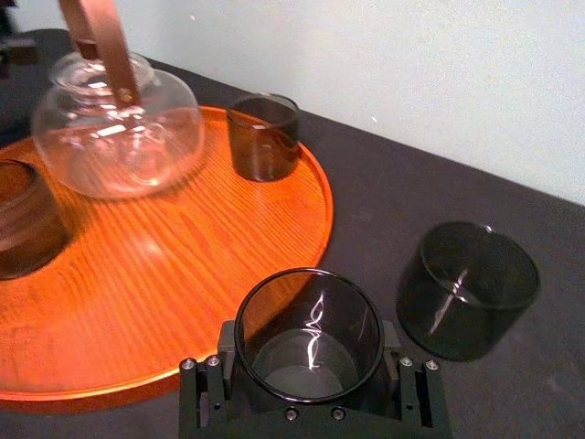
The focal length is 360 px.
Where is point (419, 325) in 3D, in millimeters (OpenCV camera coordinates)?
(77, 62, 221)

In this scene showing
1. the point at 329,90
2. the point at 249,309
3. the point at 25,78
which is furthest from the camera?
the point at 25,78

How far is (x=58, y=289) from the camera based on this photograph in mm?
249

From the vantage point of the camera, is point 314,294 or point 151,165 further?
point 151,165

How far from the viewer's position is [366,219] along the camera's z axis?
0.315 metres

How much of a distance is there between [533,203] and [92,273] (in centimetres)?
38.4

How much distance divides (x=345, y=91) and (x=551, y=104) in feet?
0.688

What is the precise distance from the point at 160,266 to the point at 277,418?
0.583 ft

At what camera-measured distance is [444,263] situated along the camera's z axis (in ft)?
0.826

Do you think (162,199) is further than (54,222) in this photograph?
Yes

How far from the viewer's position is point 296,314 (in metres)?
0.195

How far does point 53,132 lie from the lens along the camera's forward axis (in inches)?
11.18

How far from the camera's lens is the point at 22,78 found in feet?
1.759

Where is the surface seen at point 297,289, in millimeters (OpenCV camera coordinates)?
(2, 34, 189)

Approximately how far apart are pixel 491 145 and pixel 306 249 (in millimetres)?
231

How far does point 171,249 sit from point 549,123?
350mm

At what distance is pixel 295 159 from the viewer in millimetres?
351

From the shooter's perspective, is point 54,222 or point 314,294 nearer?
point 314,294

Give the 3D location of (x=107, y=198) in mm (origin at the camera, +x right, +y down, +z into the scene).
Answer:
(-161, -23, 309)

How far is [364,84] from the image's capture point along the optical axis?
411 mm

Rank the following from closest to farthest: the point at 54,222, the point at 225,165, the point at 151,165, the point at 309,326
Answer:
the point at 309,326, the point at 54,222, the point at 151,165, the point at 225,165

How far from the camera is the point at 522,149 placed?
1.146ft

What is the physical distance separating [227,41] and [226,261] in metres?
0.365
